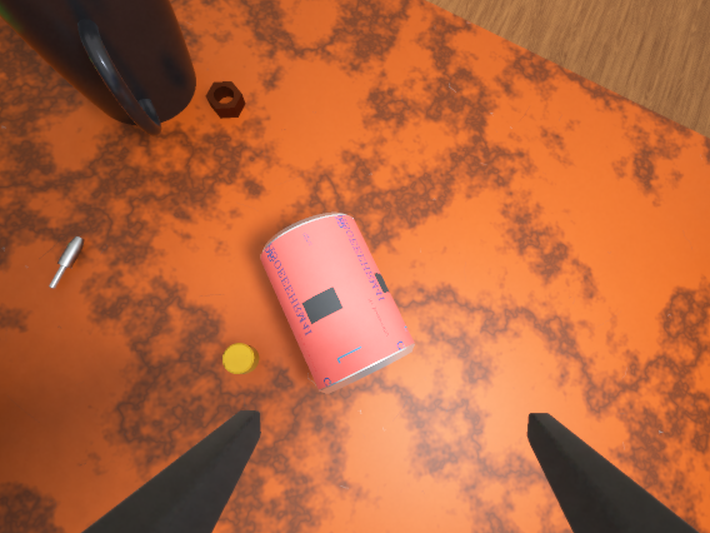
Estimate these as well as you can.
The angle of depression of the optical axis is 75°.
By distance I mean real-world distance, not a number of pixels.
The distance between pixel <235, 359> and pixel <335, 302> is 9.5 centimetres.
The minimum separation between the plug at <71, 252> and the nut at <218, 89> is 14.6 centimetres.
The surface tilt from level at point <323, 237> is 11°.
